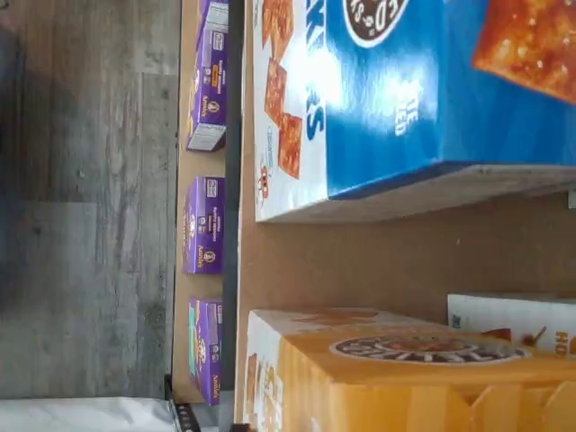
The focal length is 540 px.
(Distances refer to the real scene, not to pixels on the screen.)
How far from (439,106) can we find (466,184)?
42mm

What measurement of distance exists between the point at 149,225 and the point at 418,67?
3.026 ft

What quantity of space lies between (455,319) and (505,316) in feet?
0.167

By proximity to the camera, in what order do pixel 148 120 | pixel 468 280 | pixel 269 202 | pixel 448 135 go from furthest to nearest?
pixel 148 120 → pixel 468 280 → pixel 269 202 → pixel 448 135

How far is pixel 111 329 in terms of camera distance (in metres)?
0.975

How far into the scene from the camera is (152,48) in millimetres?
1033

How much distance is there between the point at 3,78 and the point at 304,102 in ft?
3.017

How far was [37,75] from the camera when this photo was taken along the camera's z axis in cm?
97.3

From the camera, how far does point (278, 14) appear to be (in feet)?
0.878

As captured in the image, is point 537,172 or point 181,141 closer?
point 537,172

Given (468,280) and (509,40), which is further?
(468,280)

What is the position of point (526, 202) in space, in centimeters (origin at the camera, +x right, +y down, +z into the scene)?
(15.9, -1.6, 37.6)

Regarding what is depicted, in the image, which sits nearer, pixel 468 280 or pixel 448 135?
pixel 448 135

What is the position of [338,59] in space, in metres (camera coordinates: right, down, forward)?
(0.015, -0.057, 0.188)

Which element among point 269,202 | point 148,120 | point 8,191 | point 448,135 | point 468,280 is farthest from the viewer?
point 148,120

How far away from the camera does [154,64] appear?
1031 millimetres

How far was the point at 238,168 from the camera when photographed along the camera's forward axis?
1.144ft

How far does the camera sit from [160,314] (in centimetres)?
100.0

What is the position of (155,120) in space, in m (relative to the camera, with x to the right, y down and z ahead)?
(-0.264, -0.199, 1.024)

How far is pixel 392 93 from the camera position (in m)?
0.149

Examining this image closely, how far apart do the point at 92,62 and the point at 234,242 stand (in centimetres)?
79.6

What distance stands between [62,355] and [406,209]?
0.864 m

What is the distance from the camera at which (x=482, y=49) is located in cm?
12.3
